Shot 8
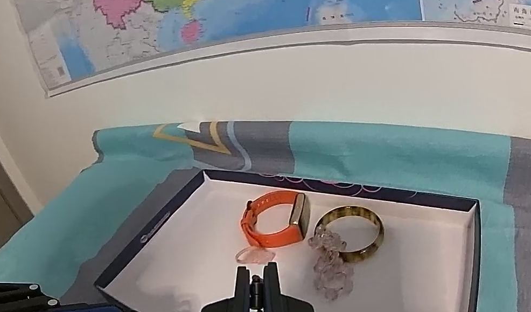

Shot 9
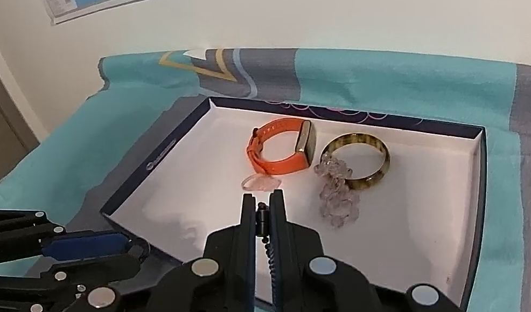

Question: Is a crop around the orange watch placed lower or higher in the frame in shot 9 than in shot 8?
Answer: Higher.

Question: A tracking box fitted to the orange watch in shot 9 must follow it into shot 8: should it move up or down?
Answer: Down.

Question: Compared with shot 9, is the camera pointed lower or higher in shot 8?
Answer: Higher.

